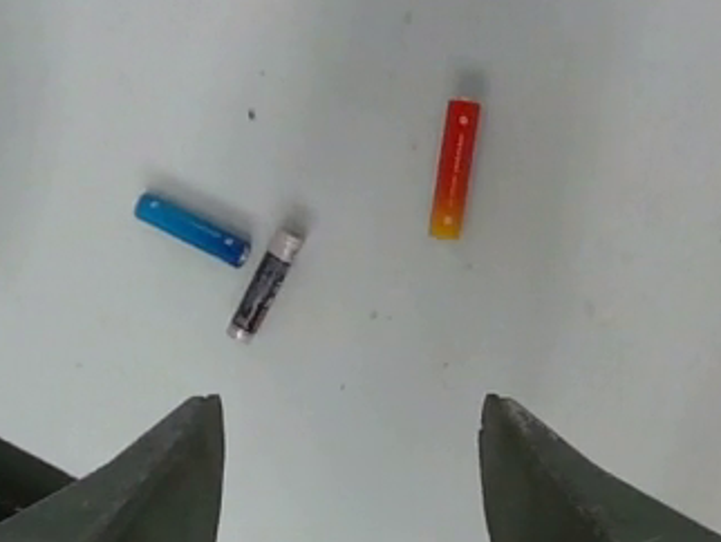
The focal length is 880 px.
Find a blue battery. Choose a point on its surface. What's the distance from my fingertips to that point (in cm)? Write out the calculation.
Where the fingertips would meet: at (349, 415), depth ≈ 14.9 cm
Blue battery: at (160, 211), depth ≈ 30.5 cm
Ahead = object depth − fingertip depth = 30.5 − 14.9 = 15.6 cm
Right of the fingertips ≈ -6.7 cm
Down from the fingertips ≈ -5.3 cm
Distance = √(ahead² + right² + down²) = √(15.6² + (-6.7)² + (-5.3)²) = 17.8 cm
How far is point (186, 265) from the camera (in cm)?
31.4
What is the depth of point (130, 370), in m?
0.328
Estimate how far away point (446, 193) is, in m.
0.274
